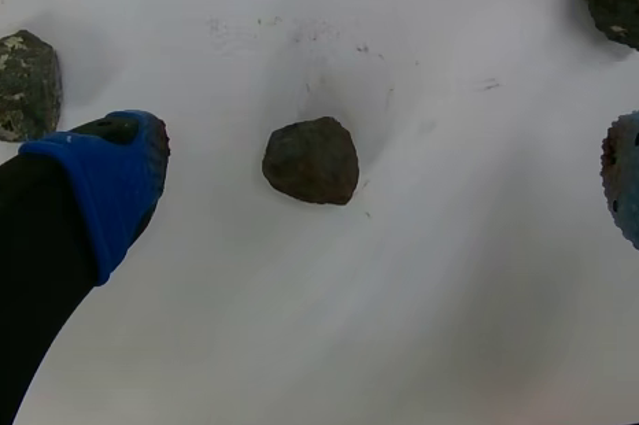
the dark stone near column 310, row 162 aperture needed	24 mm
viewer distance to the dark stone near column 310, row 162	135 mm
